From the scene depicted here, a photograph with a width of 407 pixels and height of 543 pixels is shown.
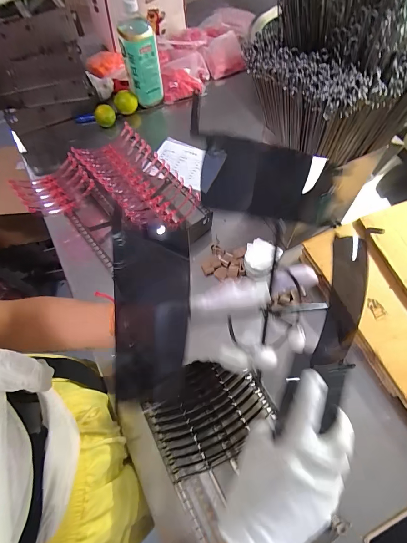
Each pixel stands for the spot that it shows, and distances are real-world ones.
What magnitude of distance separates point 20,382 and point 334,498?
11.66 inches

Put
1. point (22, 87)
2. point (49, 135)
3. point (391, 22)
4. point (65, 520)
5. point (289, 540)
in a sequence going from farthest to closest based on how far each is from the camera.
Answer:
1. point (49, 135)
2. point (22, 87)
3. point (391, 22)
4. point (65, 520)
5. point (289, 540)

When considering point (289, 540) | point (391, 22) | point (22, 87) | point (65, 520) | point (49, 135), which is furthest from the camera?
point (49, 135)

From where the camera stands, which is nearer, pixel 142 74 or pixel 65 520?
pixel 65 520

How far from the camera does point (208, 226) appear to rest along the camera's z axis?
651 millimetres

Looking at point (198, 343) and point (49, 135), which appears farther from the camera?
point (49, 135)

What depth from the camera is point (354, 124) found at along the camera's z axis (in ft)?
1.366

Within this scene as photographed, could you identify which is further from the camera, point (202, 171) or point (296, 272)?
point (202, 171)

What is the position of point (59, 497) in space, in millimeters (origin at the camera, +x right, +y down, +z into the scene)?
(-158, 250, 305)

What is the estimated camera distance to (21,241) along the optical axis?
117.1 cm

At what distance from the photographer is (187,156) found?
80.0 centimetres

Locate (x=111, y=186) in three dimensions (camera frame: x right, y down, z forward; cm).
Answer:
(-19.3, -17.3, 64.2)

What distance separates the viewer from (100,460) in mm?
370

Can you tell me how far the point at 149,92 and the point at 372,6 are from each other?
2.054 feet

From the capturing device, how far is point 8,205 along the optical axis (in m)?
1.157

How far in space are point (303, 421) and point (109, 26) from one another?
1.128 metres

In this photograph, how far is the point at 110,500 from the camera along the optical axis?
36.7 centimetres

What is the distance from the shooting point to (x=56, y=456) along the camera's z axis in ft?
1.063

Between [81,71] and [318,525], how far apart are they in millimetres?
996

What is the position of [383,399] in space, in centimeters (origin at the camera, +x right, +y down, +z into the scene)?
(32.1, 23.3, 50.3)

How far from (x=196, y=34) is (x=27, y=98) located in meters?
0.508

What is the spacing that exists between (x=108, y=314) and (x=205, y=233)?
1.207 ft

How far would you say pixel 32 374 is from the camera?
27.3 centimetres
